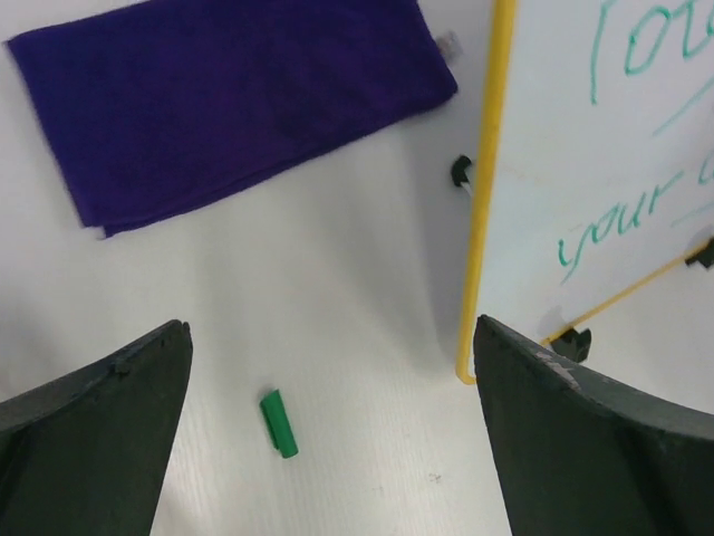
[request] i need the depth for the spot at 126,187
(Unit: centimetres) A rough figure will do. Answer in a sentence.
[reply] The depth of the spot at 126,187 is 31 cm.
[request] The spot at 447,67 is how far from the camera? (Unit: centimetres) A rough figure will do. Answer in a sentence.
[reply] The spot at 447,67 has a depth from the camera of 40 cm.
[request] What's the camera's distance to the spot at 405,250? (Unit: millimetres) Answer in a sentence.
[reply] The distance between the lens and the spot at 405,250 is 356 mm.
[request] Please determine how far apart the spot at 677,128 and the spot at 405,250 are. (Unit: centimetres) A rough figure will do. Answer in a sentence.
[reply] The vector from the spot at 677,128 to the spot at 405,250 has a length of 18 cm.
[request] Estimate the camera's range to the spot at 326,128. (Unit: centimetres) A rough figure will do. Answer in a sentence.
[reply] Measured from the camera, the spot at 326,128 is 35 cm away.
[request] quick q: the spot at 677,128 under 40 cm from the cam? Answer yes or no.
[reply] Yes.
